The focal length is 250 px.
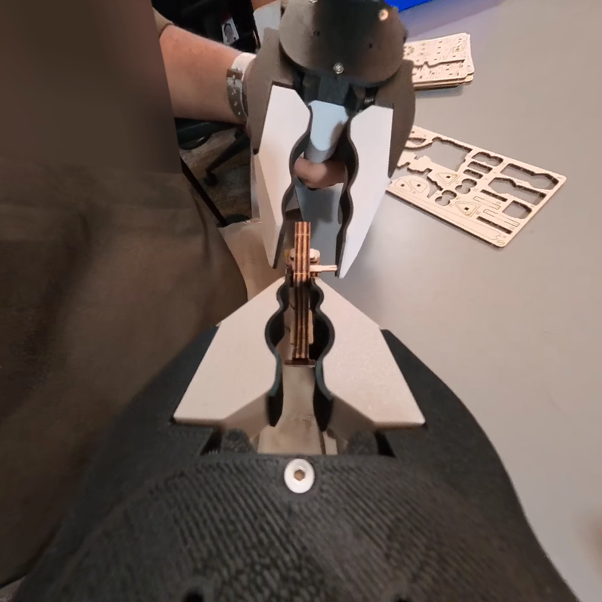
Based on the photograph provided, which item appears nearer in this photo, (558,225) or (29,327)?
(29,327)

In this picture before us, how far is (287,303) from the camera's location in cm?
12.5

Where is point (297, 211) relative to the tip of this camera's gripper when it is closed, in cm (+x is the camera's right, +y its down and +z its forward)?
(-0.4, -8.3, 12.0)

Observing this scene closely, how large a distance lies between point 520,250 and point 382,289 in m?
0.110

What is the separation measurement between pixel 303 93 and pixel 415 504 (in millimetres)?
195

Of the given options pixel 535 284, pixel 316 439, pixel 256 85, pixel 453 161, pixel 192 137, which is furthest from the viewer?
pixel 192 137

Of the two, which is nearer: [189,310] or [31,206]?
[31,206]

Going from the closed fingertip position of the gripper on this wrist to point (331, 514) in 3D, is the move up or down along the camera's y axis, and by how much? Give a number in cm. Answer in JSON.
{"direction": "down", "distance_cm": 5.2}

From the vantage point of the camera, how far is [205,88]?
11.02 inches

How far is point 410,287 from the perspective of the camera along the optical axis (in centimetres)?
20.6

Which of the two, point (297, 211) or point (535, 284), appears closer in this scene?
point (535, 284)

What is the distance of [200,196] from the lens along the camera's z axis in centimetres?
103.0

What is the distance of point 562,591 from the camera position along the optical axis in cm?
4.0

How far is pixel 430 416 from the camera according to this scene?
6.5 centimetres

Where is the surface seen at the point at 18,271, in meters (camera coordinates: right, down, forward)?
(-0.161, -0.016, 0.144)

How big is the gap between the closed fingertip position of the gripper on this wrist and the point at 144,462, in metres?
0.115

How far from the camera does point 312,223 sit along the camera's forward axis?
0.257 m

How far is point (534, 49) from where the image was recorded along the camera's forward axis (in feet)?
0.957

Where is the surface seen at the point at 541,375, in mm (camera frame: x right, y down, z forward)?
(154, 48, 162)

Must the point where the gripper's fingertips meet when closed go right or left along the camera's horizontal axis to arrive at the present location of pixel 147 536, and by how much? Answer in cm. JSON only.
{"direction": "left", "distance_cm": 2.6}

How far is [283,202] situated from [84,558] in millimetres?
144

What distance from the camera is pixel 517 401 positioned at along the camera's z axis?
0.159 meters

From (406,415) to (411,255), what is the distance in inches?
7.13

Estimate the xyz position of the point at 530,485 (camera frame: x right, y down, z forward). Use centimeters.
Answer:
(12.9, 10.4, 14.2)

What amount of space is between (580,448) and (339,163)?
23.6cm

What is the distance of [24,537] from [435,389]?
22.0 cm

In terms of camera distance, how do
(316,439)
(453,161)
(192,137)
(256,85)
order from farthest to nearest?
1. (192,137)
2. (453,161)
3. (316,439)
4. (256,85)
